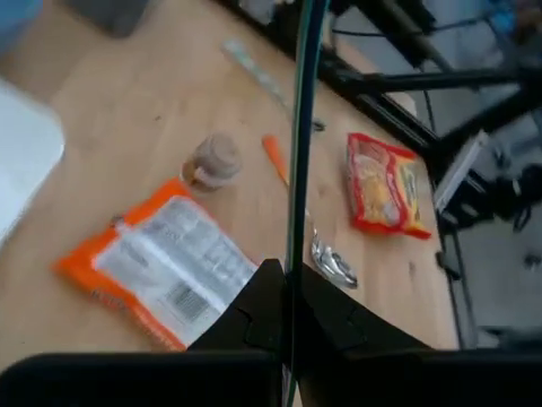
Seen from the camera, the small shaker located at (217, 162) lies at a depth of 0.307 metres.
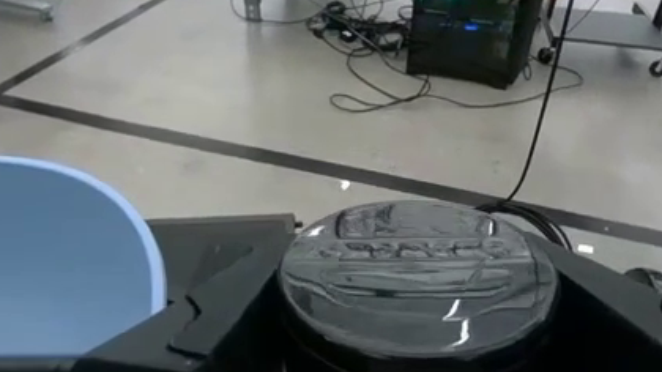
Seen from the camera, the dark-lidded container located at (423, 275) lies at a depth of 0.083 metres.
